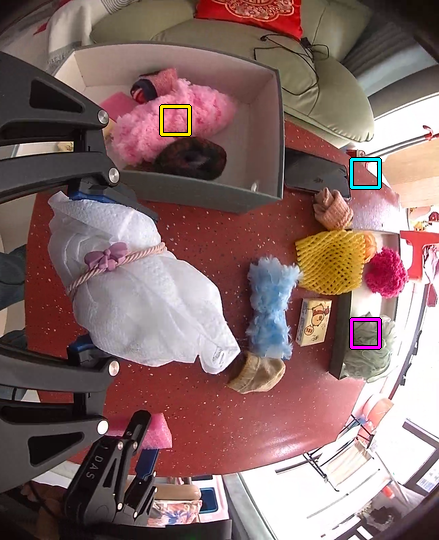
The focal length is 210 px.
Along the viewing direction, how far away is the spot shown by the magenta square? about 26.9 cm
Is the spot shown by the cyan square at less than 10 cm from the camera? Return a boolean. false
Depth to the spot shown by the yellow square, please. about 17.9 cm
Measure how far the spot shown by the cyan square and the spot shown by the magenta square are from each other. about 33.8 cm
